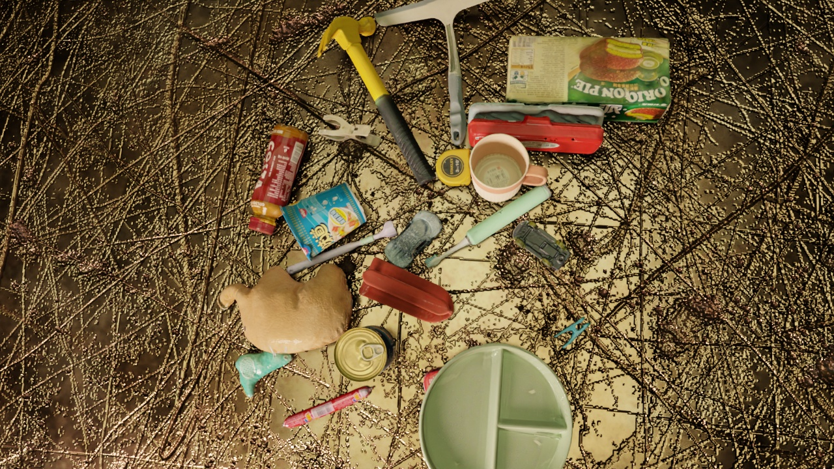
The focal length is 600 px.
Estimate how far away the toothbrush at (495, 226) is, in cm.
92.9
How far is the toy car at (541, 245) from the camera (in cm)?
91.1
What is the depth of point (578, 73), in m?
0.889
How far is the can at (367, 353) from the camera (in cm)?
88.0
